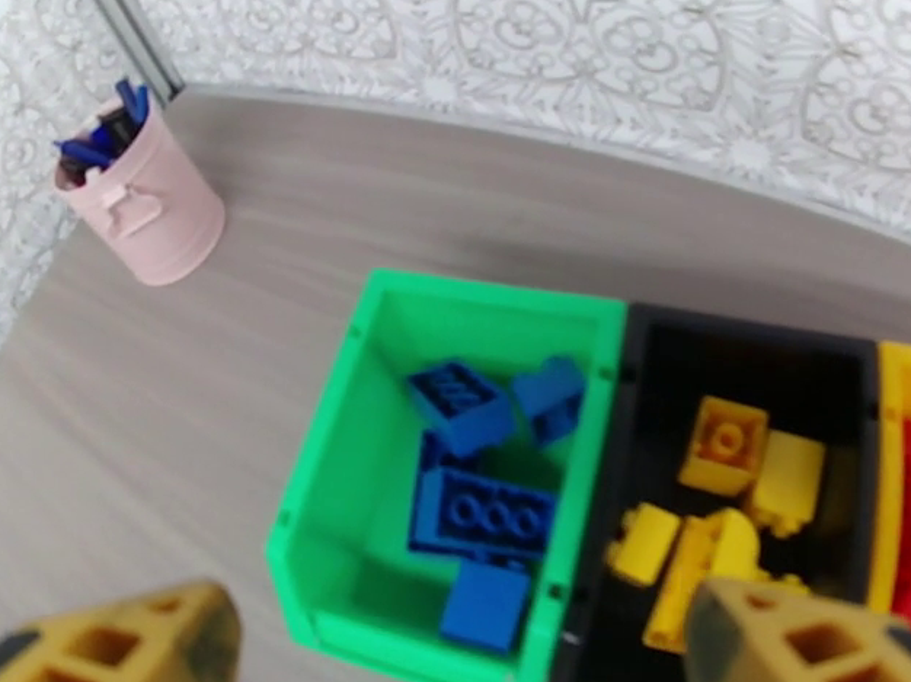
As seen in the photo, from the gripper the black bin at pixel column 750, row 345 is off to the right.
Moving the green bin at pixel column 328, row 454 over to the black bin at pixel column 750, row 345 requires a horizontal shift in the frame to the right.
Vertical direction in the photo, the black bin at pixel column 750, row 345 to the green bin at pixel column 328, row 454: down.
